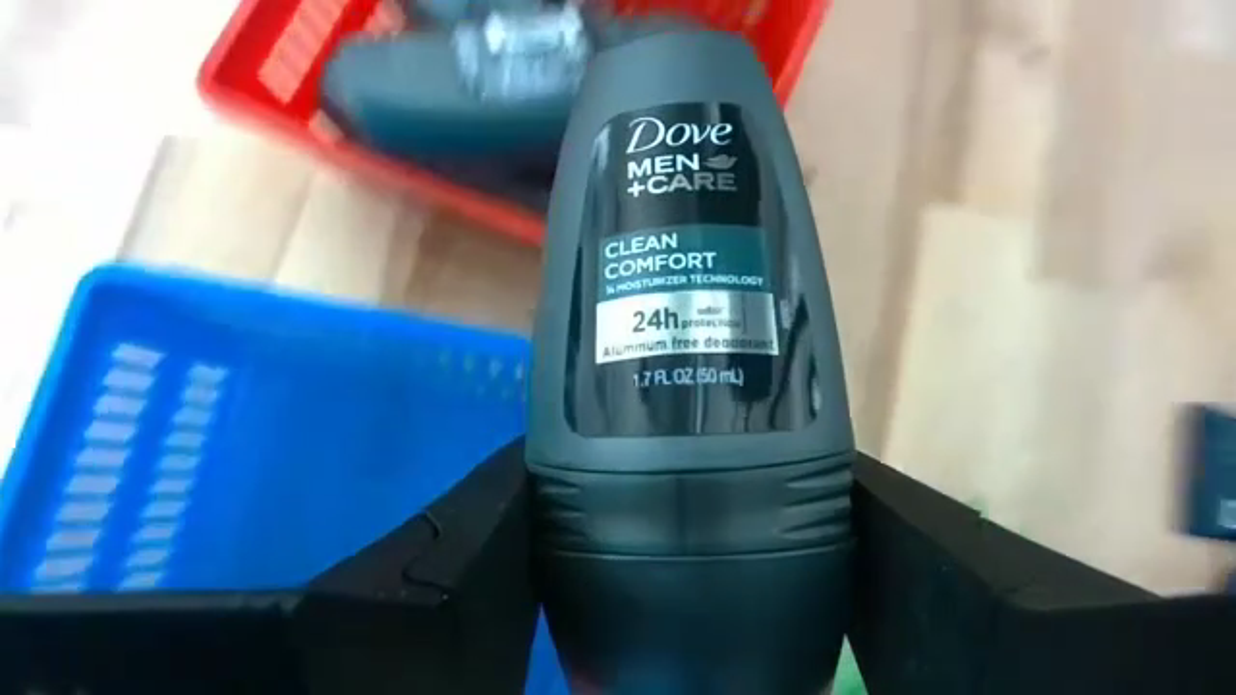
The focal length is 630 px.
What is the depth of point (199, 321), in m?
0.17
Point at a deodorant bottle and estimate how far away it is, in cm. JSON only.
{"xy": [692, 437], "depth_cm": 7.9}
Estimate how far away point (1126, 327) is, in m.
0.24
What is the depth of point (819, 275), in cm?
9.5
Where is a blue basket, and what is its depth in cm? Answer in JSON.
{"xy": [255, 423], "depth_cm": 19.7}
